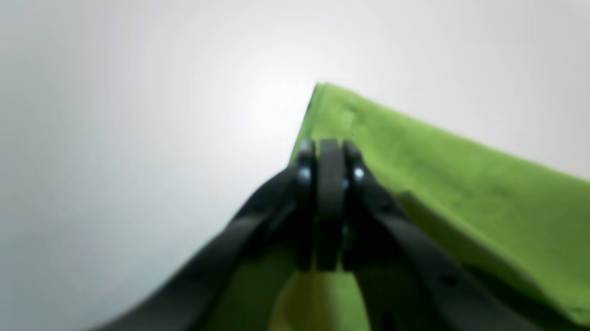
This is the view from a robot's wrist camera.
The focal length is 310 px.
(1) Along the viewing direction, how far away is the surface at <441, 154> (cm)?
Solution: 16.1 cm
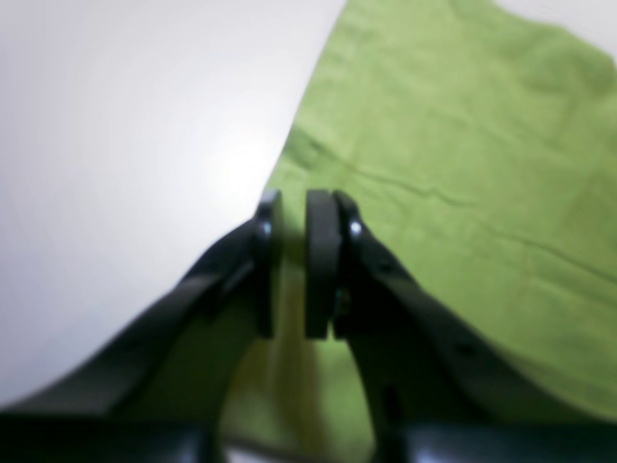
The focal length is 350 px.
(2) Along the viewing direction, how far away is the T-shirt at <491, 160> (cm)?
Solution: 20.3 cm
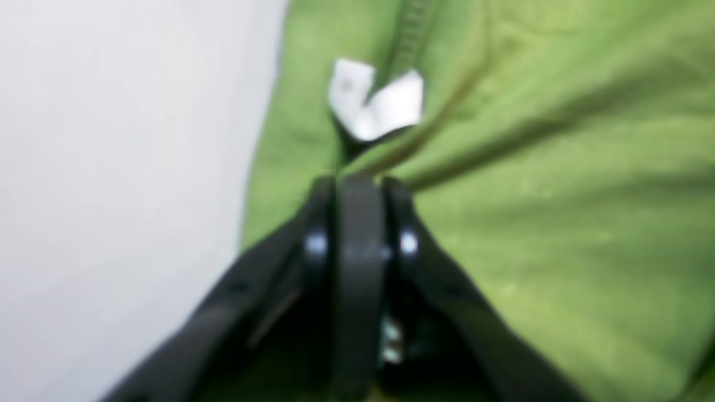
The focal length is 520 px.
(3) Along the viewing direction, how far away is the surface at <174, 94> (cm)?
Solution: 12.0 cm
